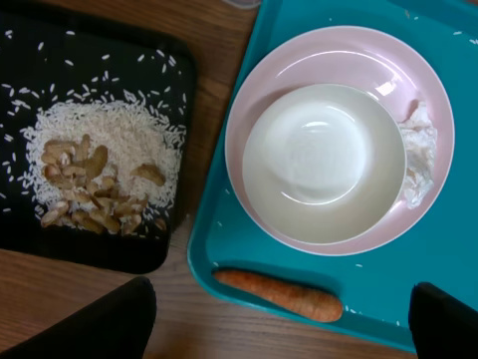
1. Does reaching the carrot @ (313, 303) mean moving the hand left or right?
Right, as far as I can tell.
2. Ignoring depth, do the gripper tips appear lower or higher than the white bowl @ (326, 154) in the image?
In the image, the gripper tips appear lower than the white bowl @ (326, 154).
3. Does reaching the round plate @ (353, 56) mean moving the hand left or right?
Right, as far as I can tell.
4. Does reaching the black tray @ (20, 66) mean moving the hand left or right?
Left, as far as I can tell.
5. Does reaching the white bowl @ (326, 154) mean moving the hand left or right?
Right, as far as I can tell.
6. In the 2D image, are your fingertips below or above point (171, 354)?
The fingertips appear above point (171, 354) in the 2D image.
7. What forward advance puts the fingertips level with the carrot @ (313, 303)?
About 14.3 centimeters, forward only.
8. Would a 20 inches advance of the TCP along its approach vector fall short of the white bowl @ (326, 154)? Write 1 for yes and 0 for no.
0
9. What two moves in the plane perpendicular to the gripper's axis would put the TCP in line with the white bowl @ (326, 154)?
The alignment correction needed for the white bowl @ (326, 154) in gripper coordinates is 3.6 centimeters to the right and 3.0 centimeters down.
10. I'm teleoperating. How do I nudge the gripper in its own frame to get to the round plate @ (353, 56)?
Go 5.5 centimeters to the right, 4.8 centimeters up and 20.2 centimeters forward.
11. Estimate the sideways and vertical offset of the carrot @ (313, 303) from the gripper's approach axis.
To center the carrot @ (313, 303) on the tool axis, the gripper moves 2.7 centimeters to the right and 15.7 centimeters down.
